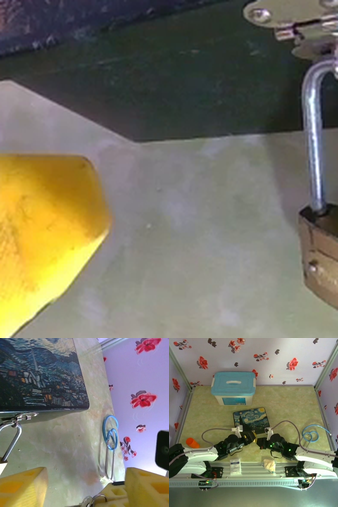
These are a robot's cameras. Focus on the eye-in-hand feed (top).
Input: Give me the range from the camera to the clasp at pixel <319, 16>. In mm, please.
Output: about 144 millimeters
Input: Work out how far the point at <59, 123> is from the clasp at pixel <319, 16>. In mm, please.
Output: about 181 millimeters
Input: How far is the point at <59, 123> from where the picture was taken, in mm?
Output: about 305 millimeters
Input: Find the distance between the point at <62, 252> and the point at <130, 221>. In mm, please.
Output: about 136 millimeters
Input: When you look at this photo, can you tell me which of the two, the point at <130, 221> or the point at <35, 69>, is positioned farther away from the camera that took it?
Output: the point at <130, 221>
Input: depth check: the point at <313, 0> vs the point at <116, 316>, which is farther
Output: the point at <116, 316>
